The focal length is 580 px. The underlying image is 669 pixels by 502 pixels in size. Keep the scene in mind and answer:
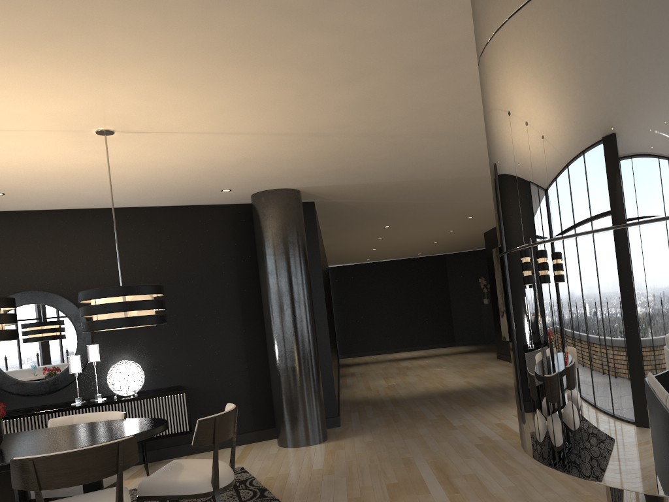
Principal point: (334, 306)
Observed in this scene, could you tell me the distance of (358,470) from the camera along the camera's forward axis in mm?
4936

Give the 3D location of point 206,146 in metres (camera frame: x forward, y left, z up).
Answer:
(4.41, 0.98, 1.22)

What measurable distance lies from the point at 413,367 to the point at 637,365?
11.5 meters

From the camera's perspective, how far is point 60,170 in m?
4.60

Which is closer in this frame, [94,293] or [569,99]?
[569,99]

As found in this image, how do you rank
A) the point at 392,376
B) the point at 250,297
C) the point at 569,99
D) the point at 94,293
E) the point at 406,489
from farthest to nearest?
the point at 392,376
the point at 250,297
the point at 406,489
the point at 94,293
the point at 569,99

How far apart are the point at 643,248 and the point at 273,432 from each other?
5.77 meters

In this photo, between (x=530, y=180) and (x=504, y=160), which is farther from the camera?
(x=504, y=160)

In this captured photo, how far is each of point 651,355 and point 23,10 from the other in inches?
103

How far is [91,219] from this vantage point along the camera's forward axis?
6036 mm

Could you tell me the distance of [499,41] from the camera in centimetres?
156

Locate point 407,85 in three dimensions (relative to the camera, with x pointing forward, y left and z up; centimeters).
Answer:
(363, -46, 139)

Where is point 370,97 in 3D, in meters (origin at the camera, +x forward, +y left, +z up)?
(3.77, -0.23, 1.36)

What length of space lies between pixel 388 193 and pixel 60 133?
13.4 feet

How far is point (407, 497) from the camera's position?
13.5 feet

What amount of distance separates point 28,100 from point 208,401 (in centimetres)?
386

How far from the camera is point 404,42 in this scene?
9.92 ft

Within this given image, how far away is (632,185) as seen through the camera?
1.24m

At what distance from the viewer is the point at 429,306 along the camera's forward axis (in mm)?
16959

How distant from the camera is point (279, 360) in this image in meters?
6.11

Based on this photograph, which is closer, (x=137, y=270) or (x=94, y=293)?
(x=94, y=293)

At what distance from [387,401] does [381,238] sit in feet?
13.6

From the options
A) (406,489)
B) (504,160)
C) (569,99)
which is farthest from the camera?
(406,489)
